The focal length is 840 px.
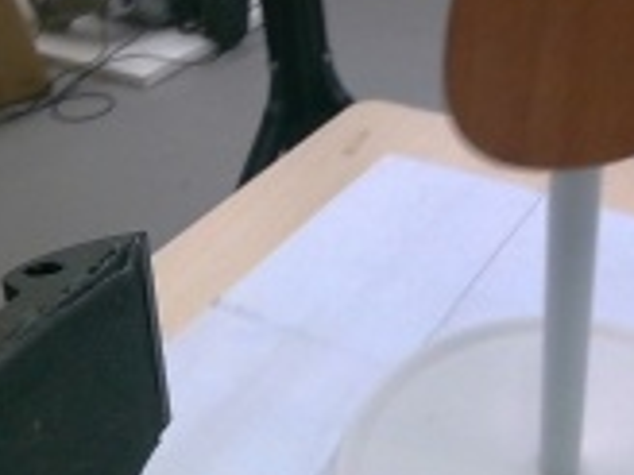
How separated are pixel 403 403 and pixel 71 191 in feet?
5.12

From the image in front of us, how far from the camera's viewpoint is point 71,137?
2.07m

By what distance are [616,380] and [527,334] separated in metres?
0.06

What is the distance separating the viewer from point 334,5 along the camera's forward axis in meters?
2.58

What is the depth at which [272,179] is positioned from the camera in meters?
0.66

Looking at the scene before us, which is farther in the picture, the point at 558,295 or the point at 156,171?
the point at 156,171

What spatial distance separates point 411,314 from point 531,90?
27.4 cm

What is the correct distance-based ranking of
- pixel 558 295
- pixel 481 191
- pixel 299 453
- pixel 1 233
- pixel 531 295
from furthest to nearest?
pixel 1 233 > pixel 481 191 > pixel 531 295 > pixel 299 453 > pixel 558 295

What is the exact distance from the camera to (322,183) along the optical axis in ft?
2.13

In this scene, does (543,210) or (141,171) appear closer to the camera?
(543,210)

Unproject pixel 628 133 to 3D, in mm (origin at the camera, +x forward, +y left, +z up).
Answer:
(242, -94, 32)

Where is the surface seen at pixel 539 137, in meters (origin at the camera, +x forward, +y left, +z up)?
(0.241, -0.066, 0.030)

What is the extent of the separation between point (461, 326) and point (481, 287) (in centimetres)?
3.6

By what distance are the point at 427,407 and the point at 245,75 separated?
1918mm

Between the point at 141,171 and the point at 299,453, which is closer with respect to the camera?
the point at 299,453

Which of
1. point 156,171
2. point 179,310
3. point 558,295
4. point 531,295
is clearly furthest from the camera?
point 156,171

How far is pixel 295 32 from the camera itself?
4.587 feet

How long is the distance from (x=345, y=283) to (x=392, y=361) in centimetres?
7.5

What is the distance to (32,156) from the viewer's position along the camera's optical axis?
6.621ft

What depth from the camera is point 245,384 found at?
1.522ft

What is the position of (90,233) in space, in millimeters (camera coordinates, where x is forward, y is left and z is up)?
(1728, 423, 9)

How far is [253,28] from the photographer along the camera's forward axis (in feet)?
8.03

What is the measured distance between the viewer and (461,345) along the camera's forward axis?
1.467ft
